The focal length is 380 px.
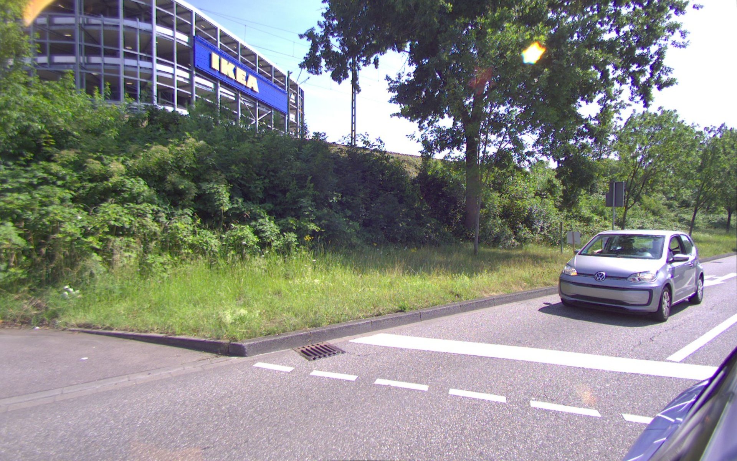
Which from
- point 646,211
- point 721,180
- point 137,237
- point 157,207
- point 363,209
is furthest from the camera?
point 646,211

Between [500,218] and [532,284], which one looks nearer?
[532,284]

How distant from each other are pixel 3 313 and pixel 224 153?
656cm

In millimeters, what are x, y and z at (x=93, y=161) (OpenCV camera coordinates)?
(-5804, -1342, 8185)

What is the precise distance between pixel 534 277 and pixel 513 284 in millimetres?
759

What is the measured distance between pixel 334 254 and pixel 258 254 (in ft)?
7.17

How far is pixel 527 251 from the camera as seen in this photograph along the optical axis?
16.1 meters

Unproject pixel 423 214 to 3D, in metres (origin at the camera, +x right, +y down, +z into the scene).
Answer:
(2.77, -0.50, 17.72)

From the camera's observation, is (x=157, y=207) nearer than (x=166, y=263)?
No

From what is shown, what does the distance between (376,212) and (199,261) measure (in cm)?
709

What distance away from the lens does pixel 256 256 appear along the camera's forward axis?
8782mm

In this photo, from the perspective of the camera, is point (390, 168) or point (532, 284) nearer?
point (532, 284)

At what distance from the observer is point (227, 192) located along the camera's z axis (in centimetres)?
964

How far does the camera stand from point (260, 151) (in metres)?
11.4

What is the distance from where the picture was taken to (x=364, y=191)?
1391cm

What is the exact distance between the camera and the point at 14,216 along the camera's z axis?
6.47m

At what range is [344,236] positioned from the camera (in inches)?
451

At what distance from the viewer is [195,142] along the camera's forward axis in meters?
9.23

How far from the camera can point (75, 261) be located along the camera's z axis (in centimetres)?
656

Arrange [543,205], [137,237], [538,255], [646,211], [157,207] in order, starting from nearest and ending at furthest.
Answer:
[137,237]
[157,207]
[538,255]
[543,205]
[646,211]

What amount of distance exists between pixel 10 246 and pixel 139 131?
22.7ft

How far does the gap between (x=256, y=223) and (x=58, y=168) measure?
4125 mm

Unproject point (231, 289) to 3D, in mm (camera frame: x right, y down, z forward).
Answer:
(-2448, 1123, 7047)
